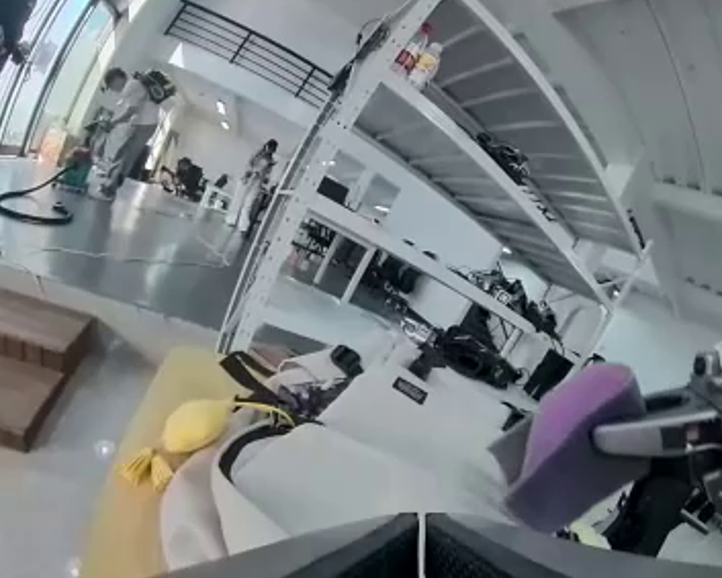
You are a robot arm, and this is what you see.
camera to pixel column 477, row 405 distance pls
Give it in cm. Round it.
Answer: 40 centimeters
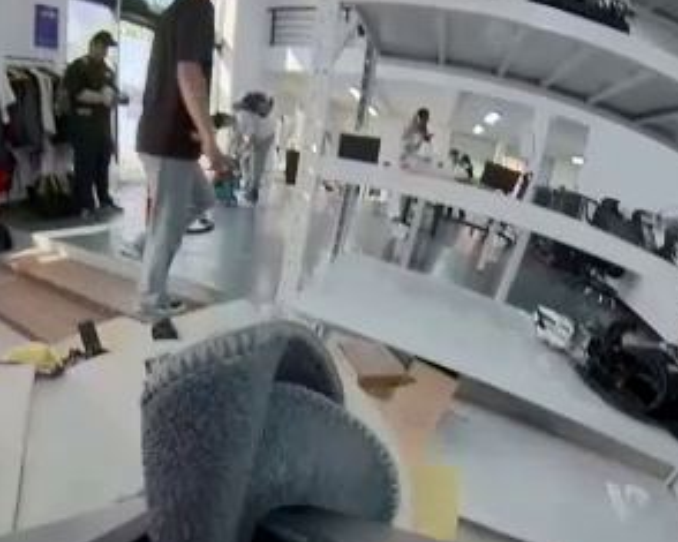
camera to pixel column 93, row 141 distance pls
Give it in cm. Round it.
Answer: 273 centimeters
